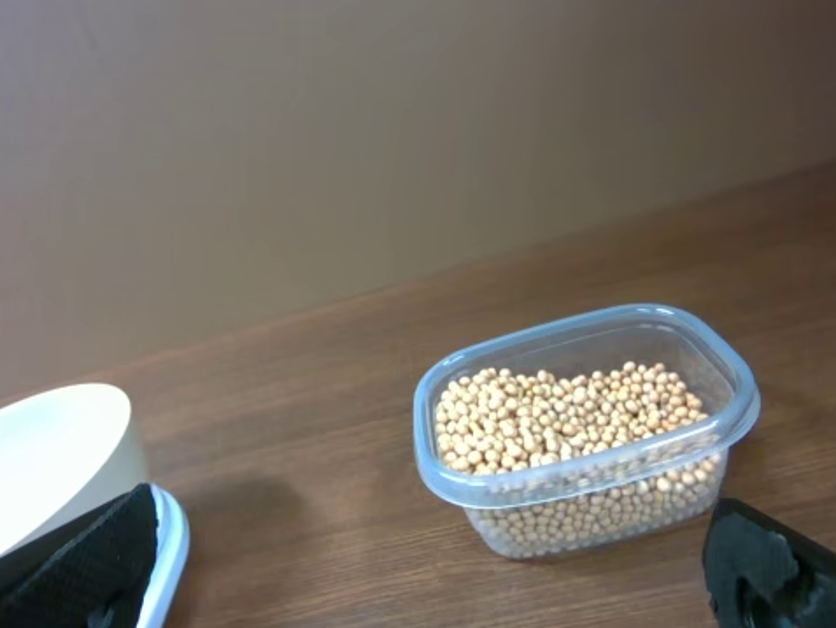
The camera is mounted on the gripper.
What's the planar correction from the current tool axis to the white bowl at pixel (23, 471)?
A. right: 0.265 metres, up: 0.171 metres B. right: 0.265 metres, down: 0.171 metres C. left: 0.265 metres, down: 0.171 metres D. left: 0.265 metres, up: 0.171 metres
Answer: C. left: 0.265 metres, down: 0.171 metres
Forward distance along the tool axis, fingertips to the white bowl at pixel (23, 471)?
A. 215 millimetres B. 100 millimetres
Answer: A. 215 millimetres
